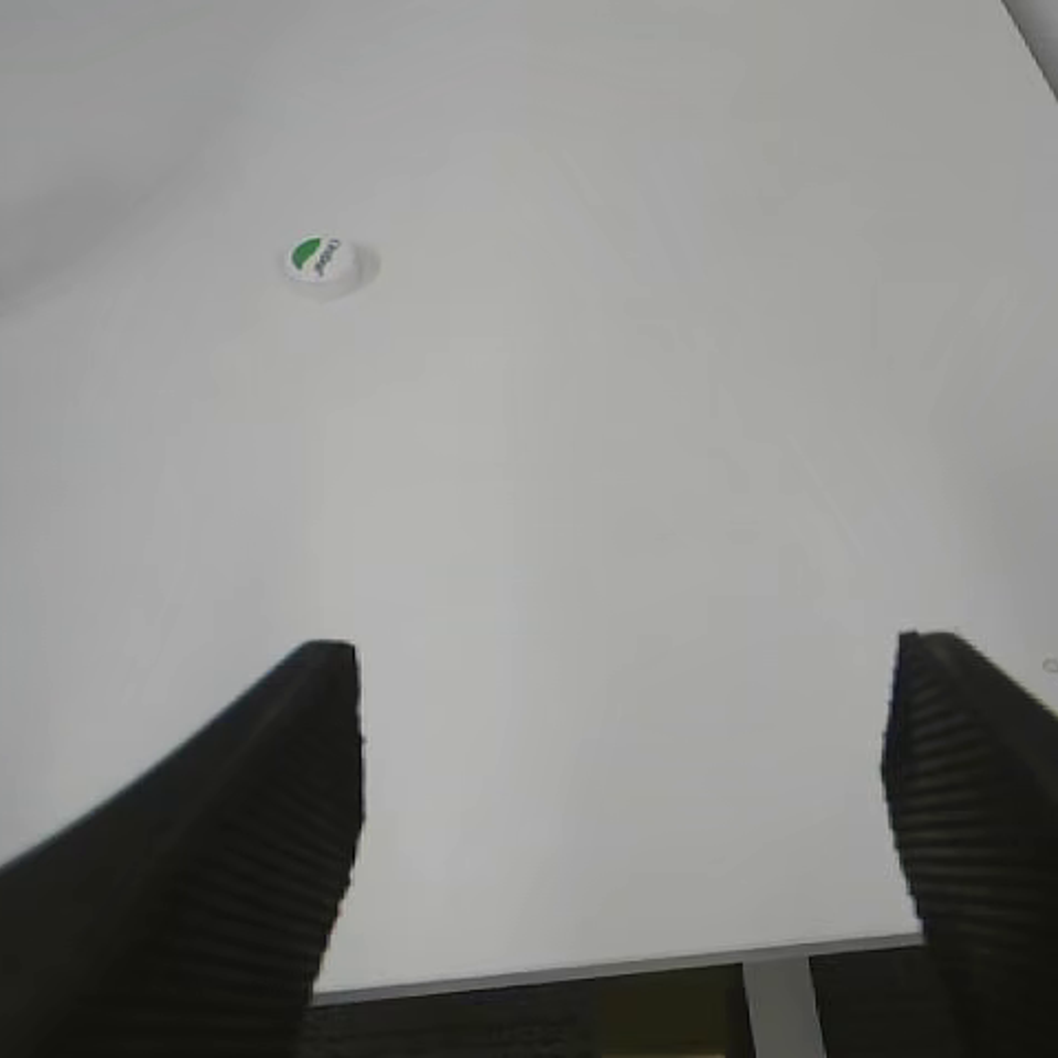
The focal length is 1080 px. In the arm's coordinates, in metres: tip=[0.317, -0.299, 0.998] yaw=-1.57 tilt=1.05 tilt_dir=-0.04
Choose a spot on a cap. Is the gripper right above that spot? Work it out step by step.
Cap: at (322, 263)
Where the gripper would land: (556, 1035)
Offset right in the picture ≈ -0.102 m
Offset up in the picture ≈ 0.281 m
Picture right, in the arm's axes = (cos(yaw), sin(yaw)) = (cos(-1.57), sin(-1.57)) = (0.001, -1.000)
Picture up, in the arm's axes = (-sin(yaw), cos(yaw)) = (1.000, 0.001)
Move = offset right × picture right + offset up × picture up = -0.102 × (0.001, -1.000) + 0.281 × (1.000, 0.001) = (0.281, 0.102) m
New position = tip + move = (0.317, -0.299) + (0.281, 0.102) = (0.598, -0.197) m
Length of the move = √(0.281² + 0.102²) = 0.299 m
Lined up (within 0.02 m)? 0.299 ≥ 0.02, so no
